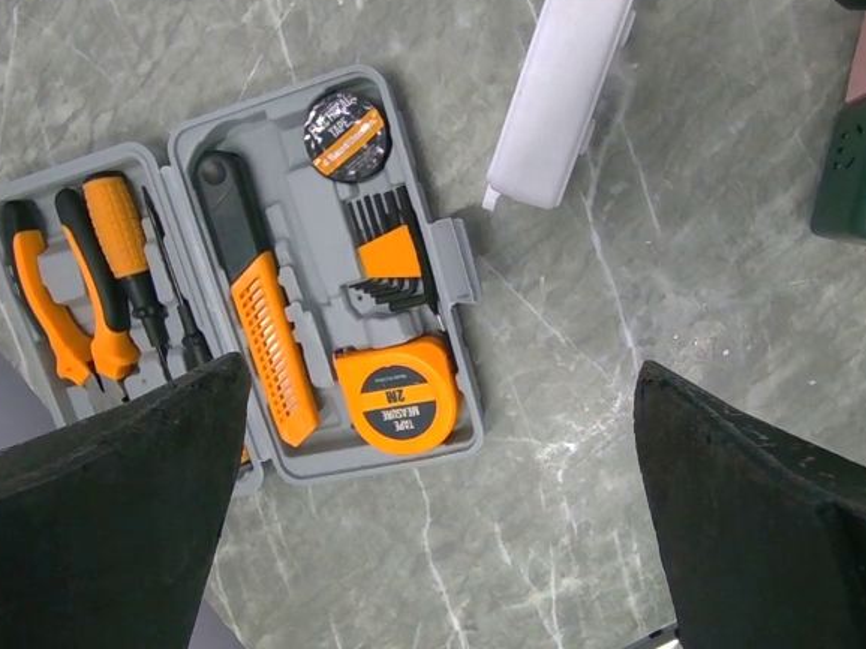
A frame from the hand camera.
Query: For a narrow frame that holds only half the photo, right or left, which half should go in so the long white power strip is included?
A. left
B. right
Result: B. right
Query: To approach the long white power strip, should a gripper at the image's centre head right or left in the picture?
A. left
B. right
Result: B. right
